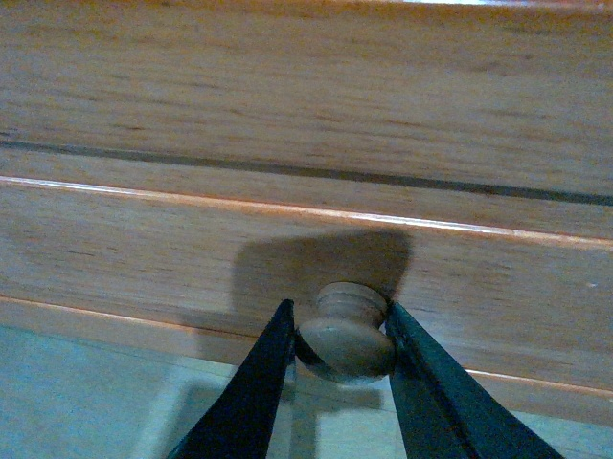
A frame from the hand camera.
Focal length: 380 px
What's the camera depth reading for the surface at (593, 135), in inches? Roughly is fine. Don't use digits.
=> Two inches.
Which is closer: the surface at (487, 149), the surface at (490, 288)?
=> The surface at (487, 149).
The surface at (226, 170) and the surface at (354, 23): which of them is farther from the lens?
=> The surface at (226, 170).
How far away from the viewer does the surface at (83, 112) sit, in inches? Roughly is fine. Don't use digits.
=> Three inches.
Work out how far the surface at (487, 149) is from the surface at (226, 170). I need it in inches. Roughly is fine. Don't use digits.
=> Two inches.
